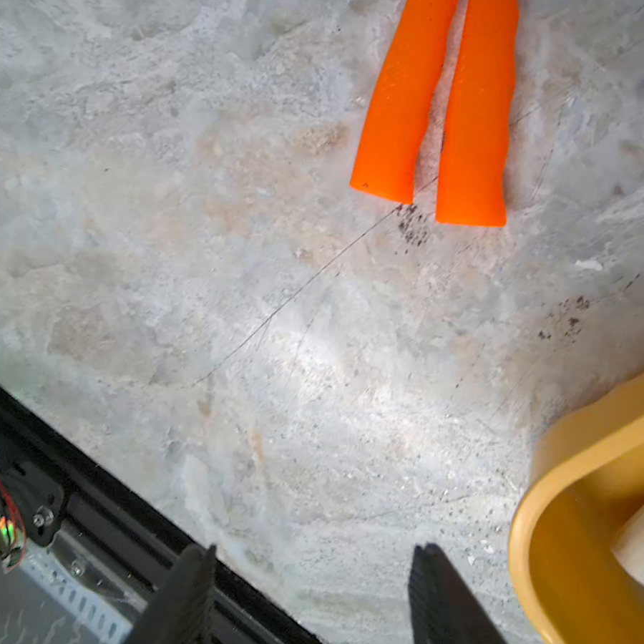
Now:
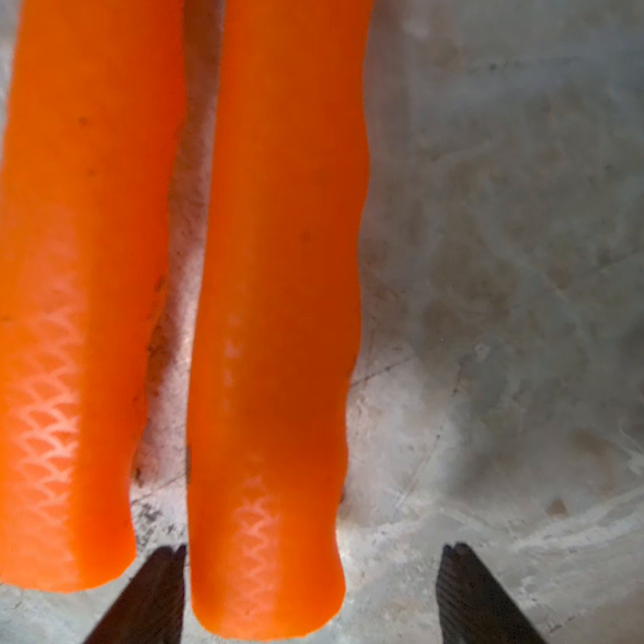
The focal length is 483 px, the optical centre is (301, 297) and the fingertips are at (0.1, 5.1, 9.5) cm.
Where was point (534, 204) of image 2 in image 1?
[587, 31]
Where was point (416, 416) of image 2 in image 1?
[540, 139]
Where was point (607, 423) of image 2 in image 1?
[636, 135]
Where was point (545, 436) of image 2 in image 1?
[605, 145]
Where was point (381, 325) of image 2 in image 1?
[524, 92]
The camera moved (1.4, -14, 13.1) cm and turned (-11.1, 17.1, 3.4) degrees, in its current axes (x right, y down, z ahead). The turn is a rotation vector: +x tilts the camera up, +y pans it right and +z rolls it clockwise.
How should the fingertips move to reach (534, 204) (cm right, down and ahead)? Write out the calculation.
In image 1: (587, 31)
Lens distortion: small, but non-square pixels can throw off triangulation
Estimated depth ~ 7.9 cm
Right of the camera = (x - centre x) * depth / focal length = (534 - 301) * 7.9 / 483 = 3.8 cm
Down from the camera = (y - centre y) * depth / focal length = (204 - 297) * 7.9 / 483 = -1.5 cm
Offset = (right, down, depth) - fingertips = (3.8, -1.5, 7.9) - (0.1, 5.1, 9.5) = (3.7, -6.6, -1.6) cm
Would the fingertips close on that exact spot? no
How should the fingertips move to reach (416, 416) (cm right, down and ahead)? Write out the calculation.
In image 1: (540, 139)
Lens distortion: small, but non-square pixels can throw off triangulation
Estimated depth ~ 9.8 cm
Right of the camera = (x - centre x) * depth / focal length = (416 - 301) * 9.8 / 483 = 2.3 cm
Down from the camera = (y - centre y) * depth / focal length = (416 - 297) * 9.8 / 483 = 2.4 cm
Offset = (right, down, depth) - fingertips = (2.3, 2.4, 9.8) - (0.1, 5.1, 9.5) = (2.2, -2.7, 0.3) cm
Would the fingertips close on that exact spot? no
